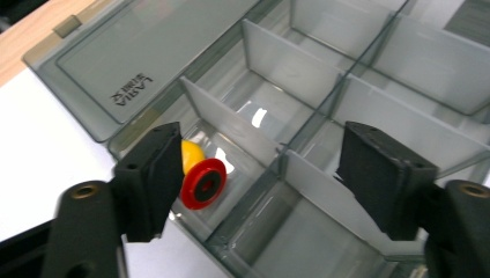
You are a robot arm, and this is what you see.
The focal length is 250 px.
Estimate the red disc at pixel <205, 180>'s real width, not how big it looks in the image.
1.0 inches.
